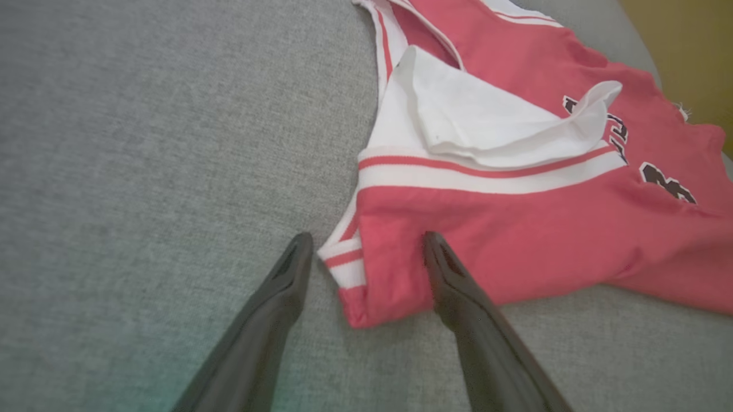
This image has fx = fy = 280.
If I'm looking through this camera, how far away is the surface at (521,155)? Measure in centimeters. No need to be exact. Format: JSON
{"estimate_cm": 13}
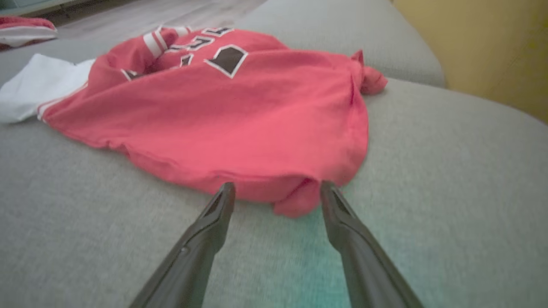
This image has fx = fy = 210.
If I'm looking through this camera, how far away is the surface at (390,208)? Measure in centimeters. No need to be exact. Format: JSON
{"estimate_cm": 14}
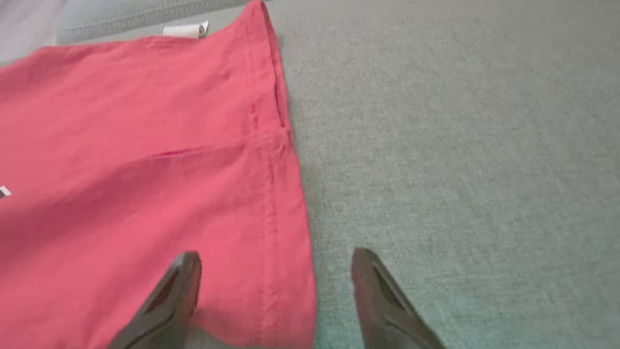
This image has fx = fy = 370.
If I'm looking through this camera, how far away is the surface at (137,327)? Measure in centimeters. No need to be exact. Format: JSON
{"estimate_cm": 7}
